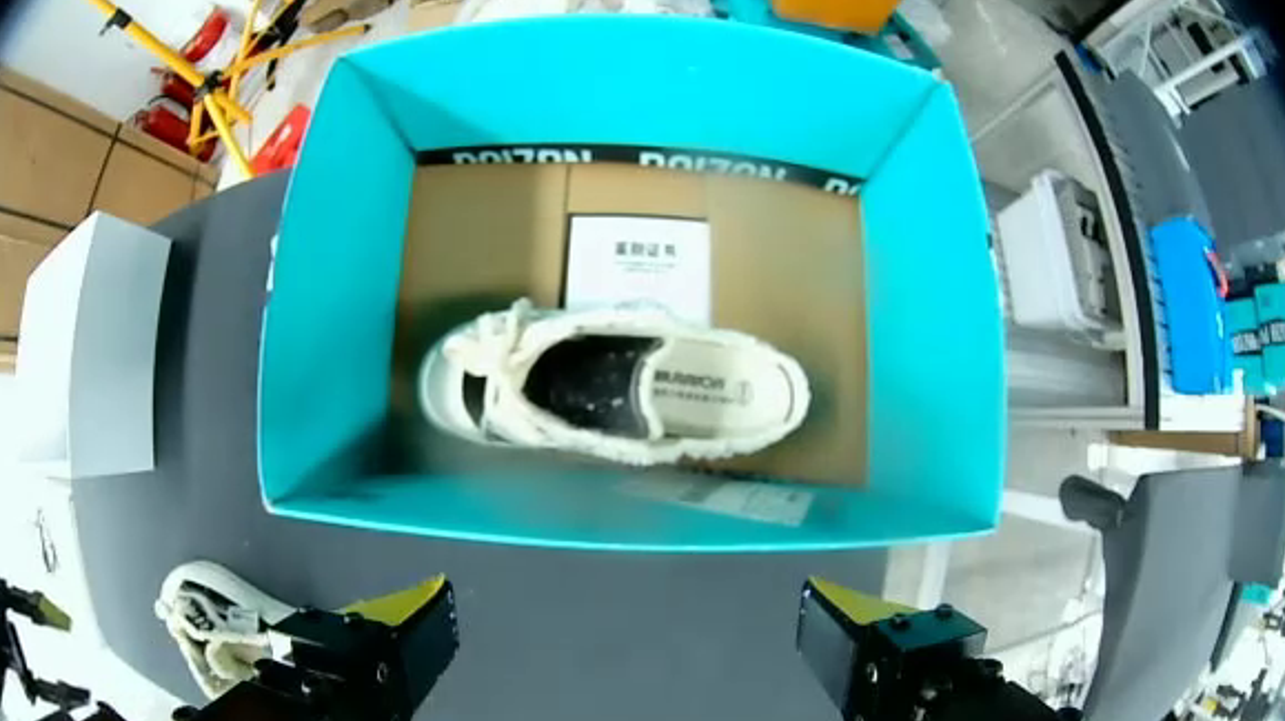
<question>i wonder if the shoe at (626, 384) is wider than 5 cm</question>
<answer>yes</answer>
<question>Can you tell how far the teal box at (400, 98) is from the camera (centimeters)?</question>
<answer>24.7 cm</answer>
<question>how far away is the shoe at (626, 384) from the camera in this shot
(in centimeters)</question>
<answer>25.7 cm</answer>
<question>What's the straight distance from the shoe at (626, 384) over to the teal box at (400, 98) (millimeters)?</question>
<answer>268 mm</answer>
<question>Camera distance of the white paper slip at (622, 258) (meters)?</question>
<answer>0.346 m</answer>
